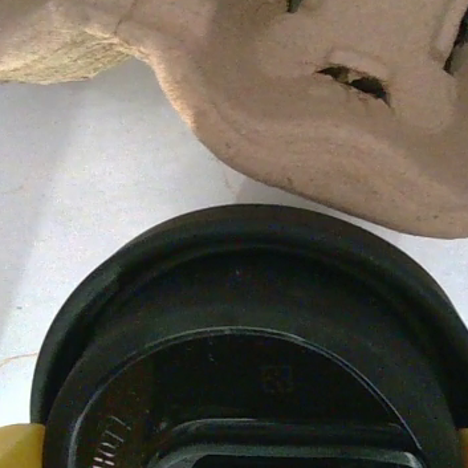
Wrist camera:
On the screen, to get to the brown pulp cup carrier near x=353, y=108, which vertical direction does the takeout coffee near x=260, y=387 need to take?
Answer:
up
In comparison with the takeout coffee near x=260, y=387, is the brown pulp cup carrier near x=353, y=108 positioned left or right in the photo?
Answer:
right
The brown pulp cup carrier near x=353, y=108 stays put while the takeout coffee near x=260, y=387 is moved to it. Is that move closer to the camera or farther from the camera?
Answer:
farther
